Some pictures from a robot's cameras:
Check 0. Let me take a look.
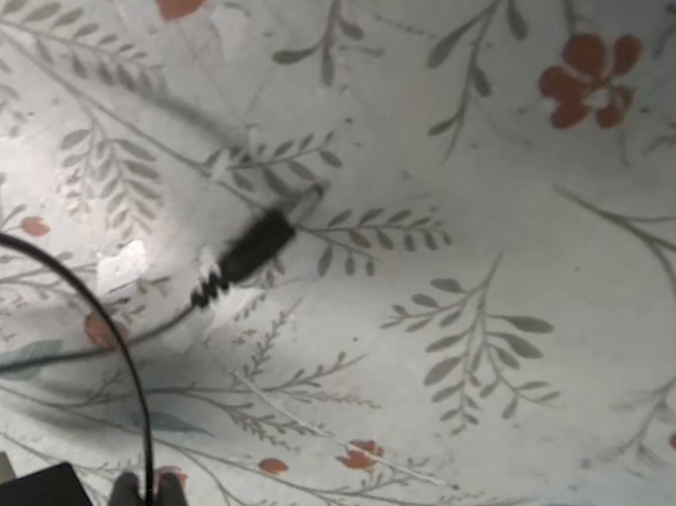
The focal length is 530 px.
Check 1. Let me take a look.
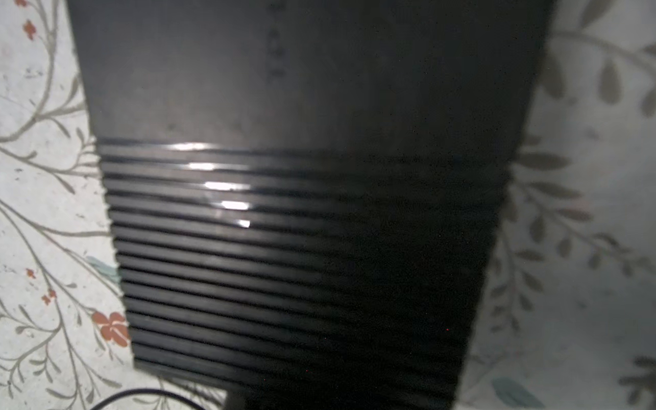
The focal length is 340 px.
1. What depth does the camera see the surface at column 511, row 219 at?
8cm
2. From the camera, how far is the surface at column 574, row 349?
9cm
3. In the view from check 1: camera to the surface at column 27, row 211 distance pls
9cm
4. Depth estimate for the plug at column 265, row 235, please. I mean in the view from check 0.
12cm
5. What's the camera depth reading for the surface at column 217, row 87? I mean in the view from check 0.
10cm
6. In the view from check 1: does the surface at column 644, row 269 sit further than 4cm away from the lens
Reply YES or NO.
YES
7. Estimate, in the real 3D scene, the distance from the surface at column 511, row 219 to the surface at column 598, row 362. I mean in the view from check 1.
4cm
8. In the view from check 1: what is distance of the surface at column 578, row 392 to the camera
10cm
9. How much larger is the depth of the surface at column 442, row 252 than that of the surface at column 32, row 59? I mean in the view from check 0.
4cm
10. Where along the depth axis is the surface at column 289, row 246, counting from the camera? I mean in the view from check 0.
13cm
